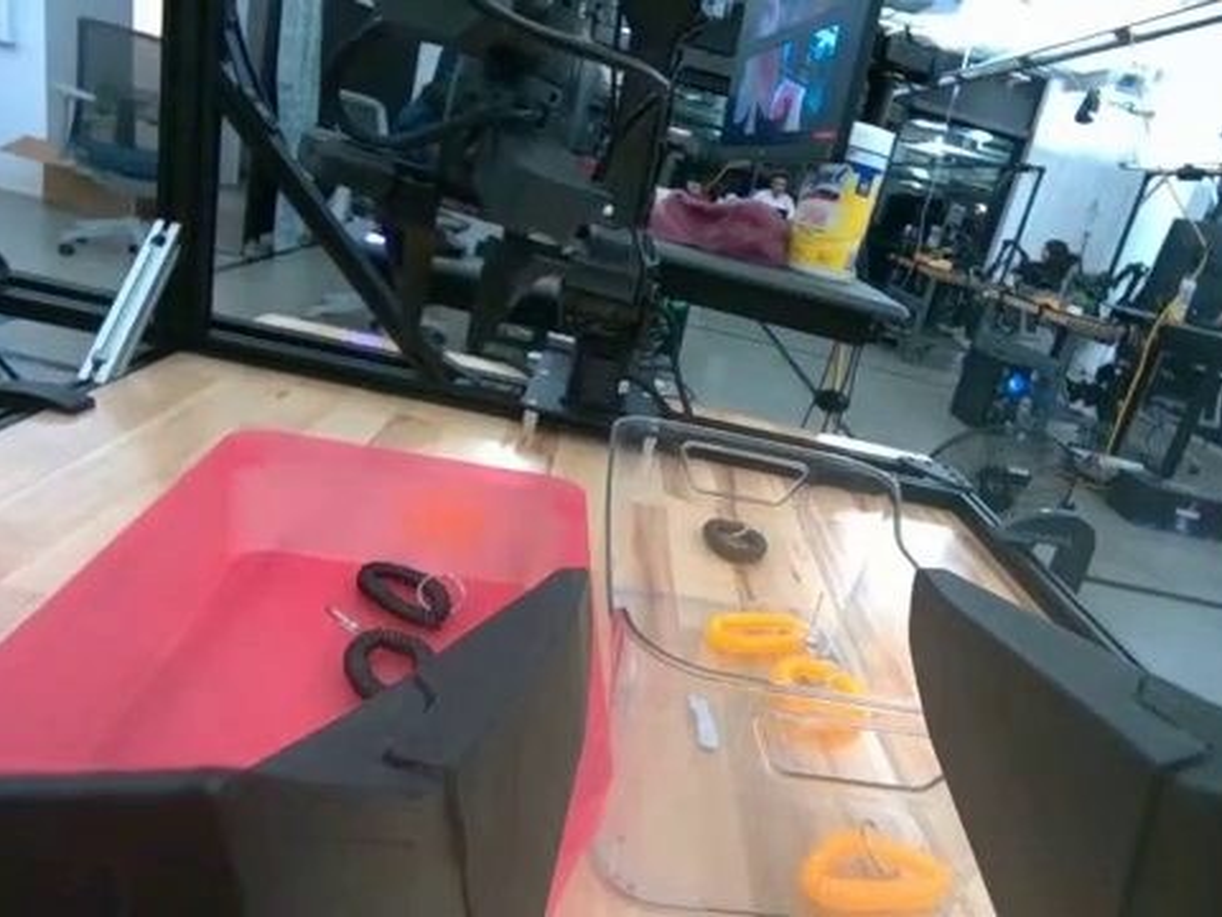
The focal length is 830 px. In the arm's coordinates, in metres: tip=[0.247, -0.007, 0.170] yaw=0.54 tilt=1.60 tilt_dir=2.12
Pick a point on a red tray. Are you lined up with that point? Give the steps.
Red tray: at (169, 671)
Where the gripper would land if it went straight down: below the picture
Offset right in the picture ≈ -0.188 m
Offset up in the picture ≈ 0.204 m
Picture right, in the arm's axes = (cos(yaw), sin(yaw)) = (cos(0.54), sin(0.54)) = (0.858, 0.514)
Picture up, in the arm's axes = (-sin(yaw), cos(yaw)) = (-0.514, 0.858)
Move = offset right × picture right + offset up × picture up = -0.188 × (0.858, 0.514) + 0.204 × (-0.514, 0.858) = (-0.266, 0.078) m
New position = tip + move = (0.247, -0.007) + (-0.266, 0.078) = (-0.019, 0.071) m
Length of the move = √((-0.266)² + 0.078²) = 0.277 m
Lined up (within 0.02 m)? 0.277 ≥ 0.02, so no
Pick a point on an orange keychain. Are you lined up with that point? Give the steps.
Orange keychain: at (747, 632)
Where the gripper would land if it went straight down: below the picture
Offset right in the picture ≈ 0.074 m
Offset up in the picture ≈ 0.337 m
Picture right, in the arm's axes = (cos(yaw), sin(yaw)) = (cos(0.54), sin(0.54)) = (0.858, 0.514)
Picture up, in the arm's axes = (-sin(yaw), cos(yaw)) = (-0.514, 0.858)
Move = offset right × picture right + offset up × picture up = 0.074 × (0.858, 0.514) + 0.337 × (-0.514, 0.858) = (-0.110, 0.327) m
New position = tip + move = (0.247, -0.007) + (-0.110, 0.327) = (0.137, 0.320) m
Length of the move = √((-0.110)² + 0.327²) = 0.345 m
Lined up (within 0.02 m)? 0.345 ≥ 0.02, so no
